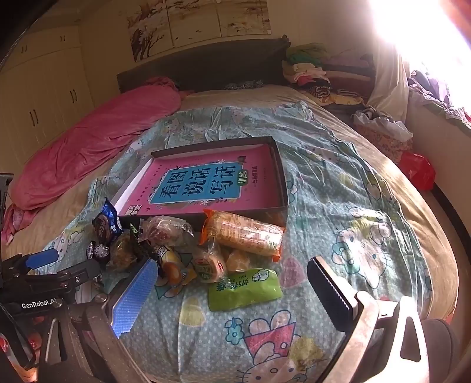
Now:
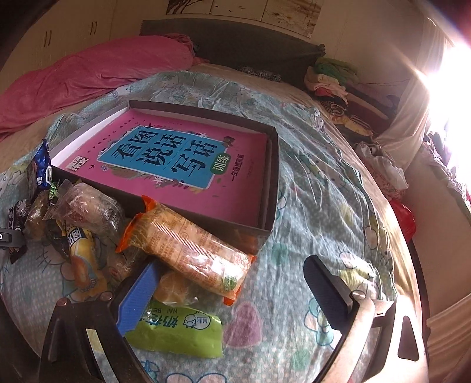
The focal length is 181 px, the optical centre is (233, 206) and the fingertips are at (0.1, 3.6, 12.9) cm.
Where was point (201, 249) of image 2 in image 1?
[250, 228]
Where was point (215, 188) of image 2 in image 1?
[245, 195]
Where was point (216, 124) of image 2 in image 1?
[227, 150]
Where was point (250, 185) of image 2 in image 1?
[268, 185]
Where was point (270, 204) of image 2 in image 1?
[284, 191]
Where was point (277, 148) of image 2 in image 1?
[278, 153]
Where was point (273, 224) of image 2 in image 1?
[291, 204]
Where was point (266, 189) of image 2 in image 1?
[279, 183]
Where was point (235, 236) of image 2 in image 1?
[267, 217]
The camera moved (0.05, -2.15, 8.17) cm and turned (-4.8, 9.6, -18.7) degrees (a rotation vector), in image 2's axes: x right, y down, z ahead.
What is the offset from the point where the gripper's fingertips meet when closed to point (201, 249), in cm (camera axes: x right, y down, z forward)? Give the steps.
Match in image 1: (250, 228)
Lens distortion: small
Without the rotation = (250, 228) rotated by (4.8, -9.6, 18.7) degrees = (215, 212)
Parallax in y = 212 - 249 = -37 px
Pixels from centre = 212 - 206 = 6 px
Depth = (focal length · move down - pixels from centre · move ahead) / parallax = (181 · (-2.15) - 6 · 8.17) / (-37) = (-389.15 - 49.02) / (-37) = -438.17 / (-37) = 11.8 cm
Right of the camera = (x - centre x) · depth / focal length = (201 - 233) · 11.8 / 181 = -2.1 cm
Down from the camera = (y - centre y) · depth / focal length = (249 - 206) · 11.8 / 181 = 2.8 cm
From the fingertips = (right, down, depth) - fingertips = (-2.1, 2.8, 11.8) - (0.1, 3.6, 12.9) = (-2.2, -0.8, -1.1) cm
Would the fingertips close on that exact spot? maybe
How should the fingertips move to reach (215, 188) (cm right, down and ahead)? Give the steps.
Match in image 1: (245, 195)
Lens distortion: small
Without the rotation = (245, 195) rotated by (4.8, -9.6, 18.7) degrees = (221, 179)
Parallax in y = 179 - 188 = -9 px, too small to triangulate
Depth by eye ≈ 19.6 cm
Right of the camera = (x - centre x) · depth / focal length = (215 - 233) · 19.6 / 181 = -1.9 cm
Down from the camera = (y - centre y) · depth / focal length = (188 - 206) · 19.6 / 181 = -1.9 cm
From the fingertips = (right, down, depth) - fingertips = (-1.9, -1.9, 19.6) - (0.1, 3.6, 12.9) = (-2.0, -5.5, 6.7) cm
Would the fingertips close on that exact spot? no
